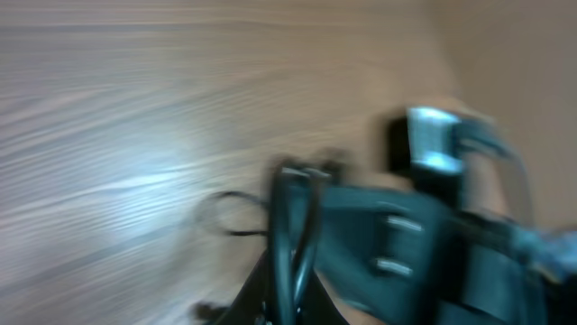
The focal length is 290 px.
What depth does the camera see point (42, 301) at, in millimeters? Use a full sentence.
Point (42, 301) sits 297 millimeters from the camera.

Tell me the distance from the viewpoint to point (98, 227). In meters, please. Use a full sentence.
Along the camera's viewing axis, point (98, 227) is 0.334 meters out.

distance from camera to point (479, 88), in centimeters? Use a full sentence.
In this image, the depth of point (479, 88) is roughly 81.6 centimeters.

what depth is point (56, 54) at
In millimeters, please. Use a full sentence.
From the viewpoint of this photo, point (56, 54) is 350 millimeters away.

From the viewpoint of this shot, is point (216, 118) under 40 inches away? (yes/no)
yes

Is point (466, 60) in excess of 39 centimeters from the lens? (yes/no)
yes

